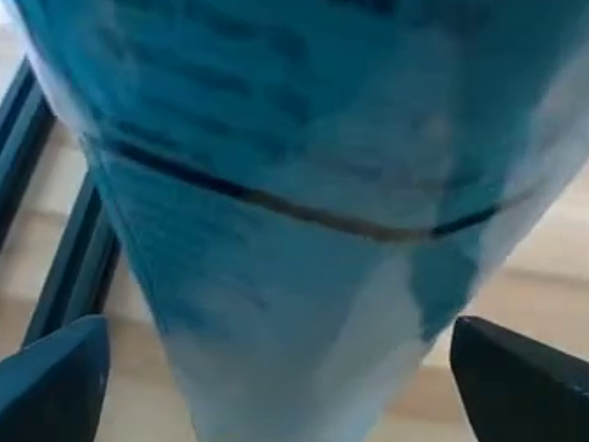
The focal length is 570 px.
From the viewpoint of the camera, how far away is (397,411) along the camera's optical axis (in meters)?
0.22

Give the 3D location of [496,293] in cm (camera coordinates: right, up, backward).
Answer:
(8.6, -3.1, -25.3)

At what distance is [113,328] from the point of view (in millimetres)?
232

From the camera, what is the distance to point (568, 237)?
269 mm

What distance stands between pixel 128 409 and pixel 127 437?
0.035 feet

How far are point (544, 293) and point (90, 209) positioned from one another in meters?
0.20

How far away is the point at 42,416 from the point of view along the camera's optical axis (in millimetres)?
74

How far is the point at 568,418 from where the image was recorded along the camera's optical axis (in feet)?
0.26

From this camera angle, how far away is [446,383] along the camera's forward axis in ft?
0.76

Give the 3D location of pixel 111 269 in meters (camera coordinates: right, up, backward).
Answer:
(-0.081, -0.021, -0.244)

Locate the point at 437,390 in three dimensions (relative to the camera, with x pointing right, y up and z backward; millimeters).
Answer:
(56, -67, -229)

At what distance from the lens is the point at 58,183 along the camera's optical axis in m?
0.27

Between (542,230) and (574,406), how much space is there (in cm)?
20.8

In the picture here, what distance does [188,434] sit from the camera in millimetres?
213

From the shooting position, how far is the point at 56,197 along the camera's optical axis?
0.26 metres
